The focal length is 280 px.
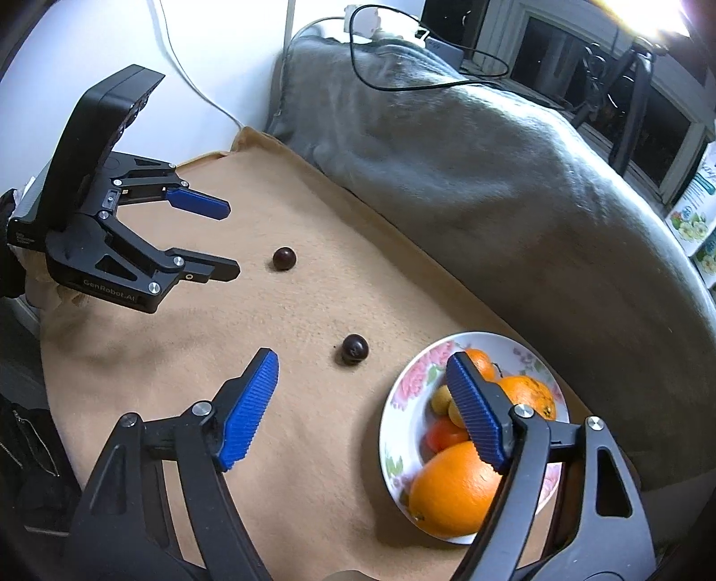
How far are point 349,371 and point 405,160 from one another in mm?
199

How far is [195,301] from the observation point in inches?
9.08

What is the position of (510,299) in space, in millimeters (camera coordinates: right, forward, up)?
(139, 226, -16)

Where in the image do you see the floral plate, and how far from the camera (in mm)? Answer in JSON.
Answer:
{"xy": [403, 393], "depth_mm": 185}

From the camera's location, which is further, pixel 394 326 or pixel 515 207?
pixel 394 326

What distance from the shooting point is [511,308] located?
23.0 cm

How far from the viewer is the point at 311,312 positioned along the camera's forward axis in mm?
246

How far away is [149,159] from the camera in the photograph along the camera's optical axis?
0.17 m

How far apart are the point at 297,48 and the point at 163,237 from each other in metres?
0.32

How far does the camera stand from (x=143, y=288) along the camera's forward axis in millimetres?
112

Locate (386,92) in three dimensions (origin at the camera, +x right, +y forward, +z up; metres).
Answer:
(0.027, 0.221, 0.184)

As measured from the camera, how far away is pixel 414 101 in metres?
0.21

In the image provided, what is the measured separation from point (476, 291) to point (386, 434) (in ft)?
0.53

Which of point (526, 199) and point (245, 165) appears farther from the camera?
point (245, 165)

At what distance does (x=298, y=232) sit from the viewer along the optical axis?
303mm

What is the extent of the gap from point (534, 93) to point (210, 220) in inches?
40.35

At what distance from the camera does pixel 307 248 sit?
290 millimetres

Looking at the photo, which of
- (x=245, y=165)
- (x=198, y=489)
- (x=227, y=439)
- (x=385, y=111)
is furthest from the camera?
(x=245, y=165)
